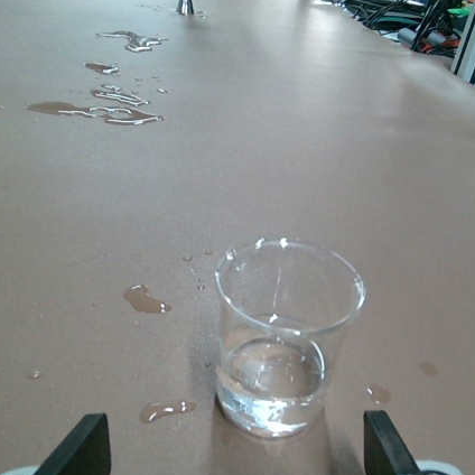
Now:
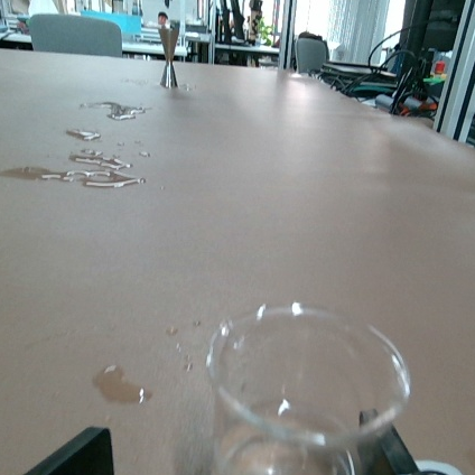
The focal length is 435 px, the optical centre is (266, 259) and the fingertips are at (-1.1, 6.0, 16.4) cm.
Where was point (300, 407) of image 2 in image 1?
[286, 318]
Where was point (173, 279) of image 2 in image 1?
[189, 213]
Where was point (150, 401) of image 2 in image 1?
[170, 313]
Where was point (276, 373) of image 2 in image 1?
[268, 293]
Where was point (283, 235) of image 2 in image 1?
[290, 176]
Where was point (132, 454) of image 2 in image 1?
[157, 350]
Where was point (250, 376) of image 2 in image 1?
[249, 295]
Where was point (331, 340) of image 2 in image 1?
[309, 267]
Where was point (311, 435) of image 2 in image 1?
[291, 330]
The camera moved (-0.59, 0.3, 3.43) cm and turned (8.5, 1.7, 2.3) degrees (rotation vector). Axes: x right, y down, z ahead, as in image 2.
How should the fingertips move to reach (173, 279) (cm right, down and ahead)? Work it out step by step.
In image 1: (189, 213)
Lens distortion: small
Without the rotation = (189, 213) rotated by (-8.5, -1.7, -2.3) degrees = (175, 281)
Disparity in x = 175 - 173 = 2 px, too small to triangulate
Depth: about 25.3 cm
Right of the camera = (x - centre x) * depth / focal length = (173 - 266) * 25.3 / 435 = -5.4 cm
Down from the camera = (y - centre y) * depth / focal length = (279 - 259) * 25.3 / 435 = 1.2 cm
Offset = (right, down, depth) - fingertips = (-5.4, 1.2, 25.3) - (-1.1, 6.0, 16.4) = (-4.3, -4.8, 8.9) cm
Between the fingers? no
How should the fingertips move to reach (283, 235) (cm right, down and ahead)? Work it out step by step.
In image 1: (290, 176)
Lens distortion: small
Without the rotation = (290, 176) rotated by (-8.5, -1.7, -2.3) degrees = (275, 241)
Disparity in x = 275 - 283 = -8 px, too small to triangulate
Depth: about 32.3 cm
Right of the camera = (x - centre x) * depth / focal length = (283 - 266) * 32.3 / 435 = 1.3 cm
Down from the camera = (y - centre y) * depth / focal length = (235 - 259) * 32.3 / 435 = -1.8 cm
Offset = (right, down, depth) - fingertips = (1.3, -1.8, 32.3) - (-1.1, 6.0, 16.4) = (2.4, -7.8, 15.9) cm
Between the fingers? no
